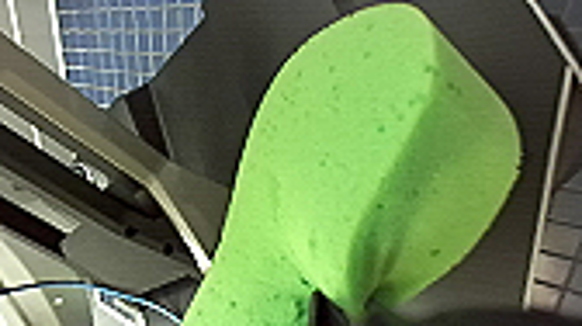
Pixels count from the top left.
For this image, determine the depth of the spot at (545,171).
Around 0.19 m
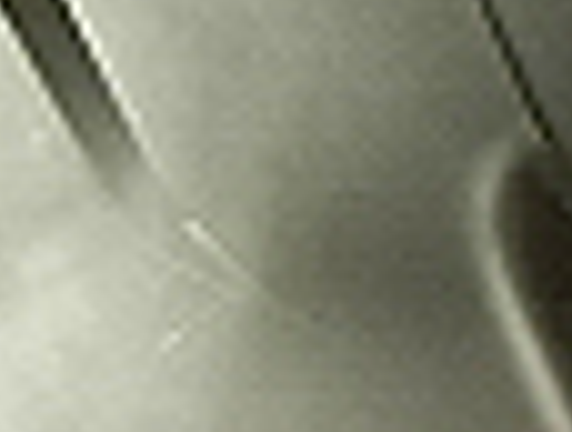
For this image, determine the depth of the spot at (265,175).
Around 0.31 m
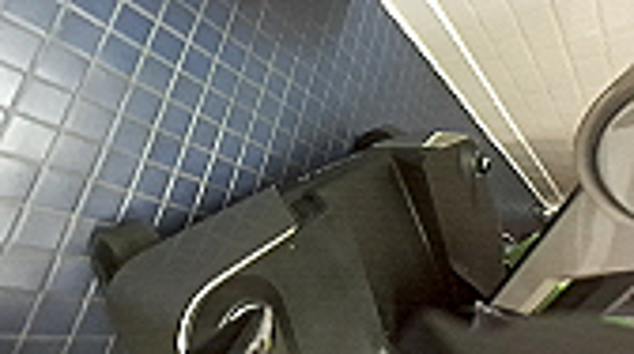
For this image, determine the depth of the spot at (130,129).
Around 0.50 m
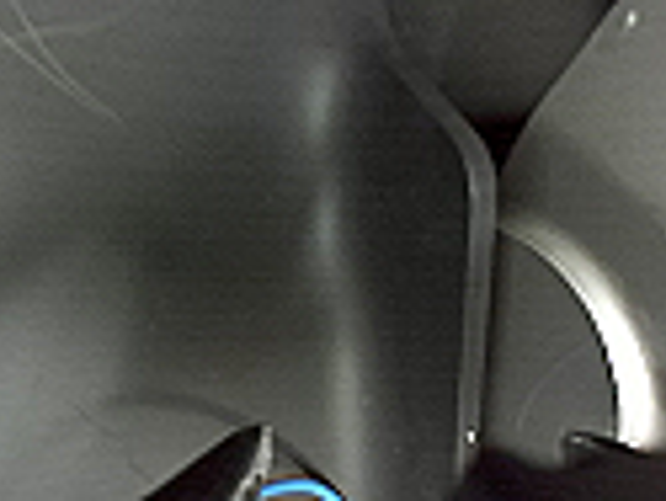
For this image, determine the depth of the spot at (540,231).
Around 0.15 m
